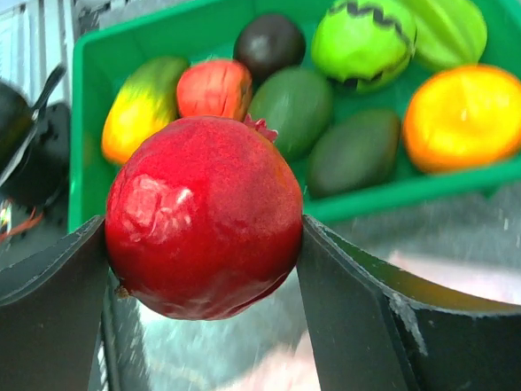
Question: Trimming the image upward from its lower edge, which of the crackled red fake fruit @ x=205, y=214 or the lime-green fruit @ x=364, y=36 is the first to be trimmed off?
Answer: The crackled red fake fruit.

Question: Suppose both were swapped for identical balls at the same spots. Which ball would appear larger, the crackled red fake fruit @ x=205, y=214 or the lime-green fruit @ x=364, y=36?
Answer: The crackled red fake fruit.

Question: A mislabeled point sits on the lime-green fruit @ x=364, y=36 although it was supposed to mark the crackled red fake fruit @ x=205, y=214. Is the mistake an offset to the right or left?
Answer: Right.

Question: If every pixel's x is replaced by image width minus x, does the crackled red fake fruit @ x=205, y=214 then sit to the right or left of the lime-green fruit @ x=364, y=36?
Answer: Right.

